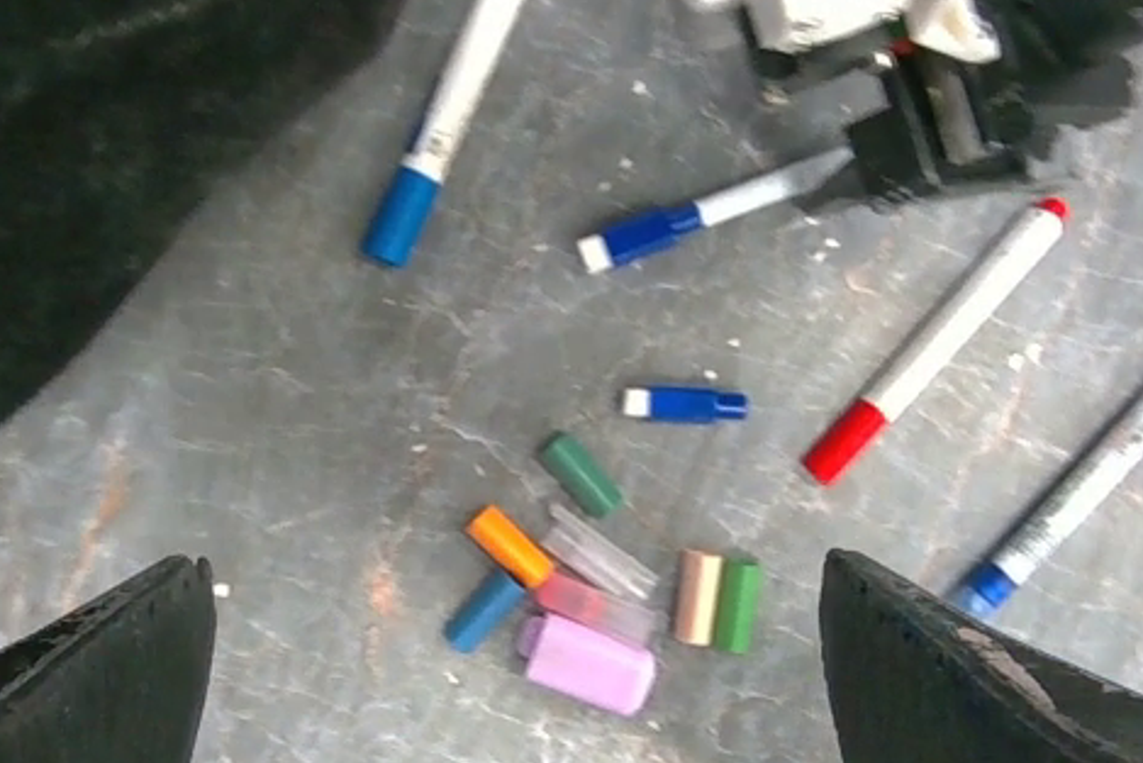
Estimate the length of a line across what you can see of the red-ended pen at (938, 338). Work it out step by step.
Actual size ≈ 12.3 cm
Edge pixels: (813, 477), (1062, 202)
Apparent size = √((1062 − 813)² + (477 − 202)²) = 371 px
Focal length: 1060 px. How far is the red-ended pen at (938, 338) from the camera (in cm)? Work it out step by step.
Distance = focal length × actual size ÷ apparent size = 1060 × 12.3 ÷ 371 = 35.1 cm
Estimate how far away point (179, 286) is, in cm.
36.2
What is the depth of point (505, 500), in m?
0.362
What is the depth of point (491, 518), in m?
0.353
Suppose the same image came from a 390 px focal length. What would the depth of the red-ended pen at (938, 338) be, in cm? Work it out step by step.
Distance = focal length × actual size ÷ apparent size = 390 × 12.3 ÷ 371 = 12.9 cm
